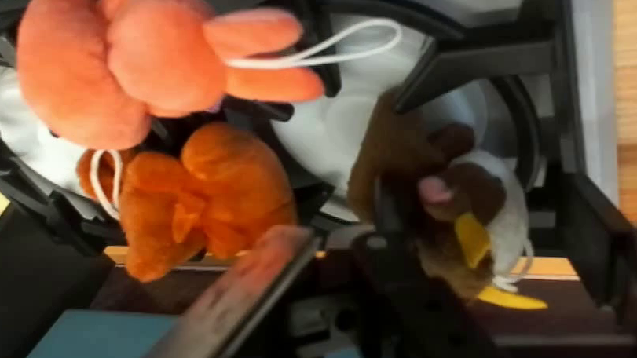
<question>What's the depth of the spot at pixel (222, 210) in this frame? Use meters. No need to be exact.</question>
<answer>0.20 meters from the camera.</answer>
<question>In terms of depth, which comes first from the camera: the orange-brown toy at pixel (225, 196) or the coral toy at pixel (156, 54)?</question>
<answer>The coral toy is closest.</answer>
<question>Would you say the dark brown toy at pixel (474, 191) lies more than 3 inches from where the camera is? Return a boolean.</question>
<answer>true</answer>
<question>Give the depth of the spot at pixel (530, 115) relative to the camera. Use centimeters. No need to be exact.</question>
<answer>Around 16 centimeters.</answer>
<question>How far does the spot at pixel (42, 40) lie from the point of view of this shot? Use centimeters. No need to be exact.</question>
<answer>About 16 centimeters.</answer>
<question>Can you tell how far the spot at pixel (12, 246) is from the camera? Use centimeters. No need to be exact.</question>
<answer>I'd say 36 centimeters.</answer>
